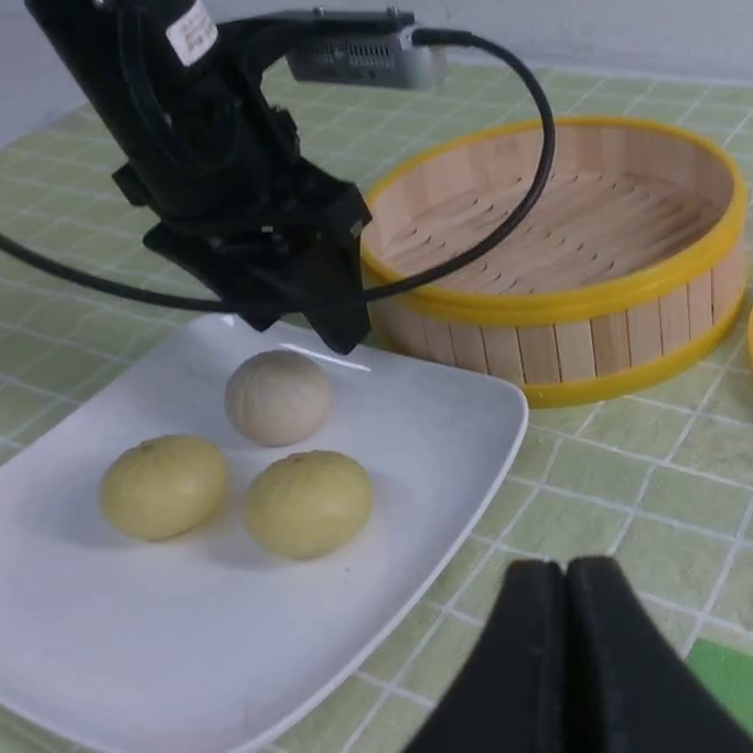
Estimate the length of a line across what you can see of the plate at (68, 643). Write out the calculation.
Real span ~ 24.4 cm
Edges: (0, 703), (449, 367)
Span in pixels = sqrt((449 - 0)**2 + (703 - 367)**2) = 561 px
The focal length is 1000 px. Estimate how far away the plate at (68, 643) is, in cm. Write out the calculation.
Depth = focal length * real span / span in pixels = 1000 * 24.4 / 561 = 43.5 cm
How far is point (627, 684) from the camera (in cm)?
8.5
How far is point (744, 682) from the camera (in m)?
0.333
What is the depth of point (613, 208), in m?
0.623
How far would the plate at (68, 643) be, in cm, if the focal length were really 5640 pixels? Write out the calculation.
Depth = focal length * real span / span in pixels = 5640 * 24.4 / 561 = 245.3 cm
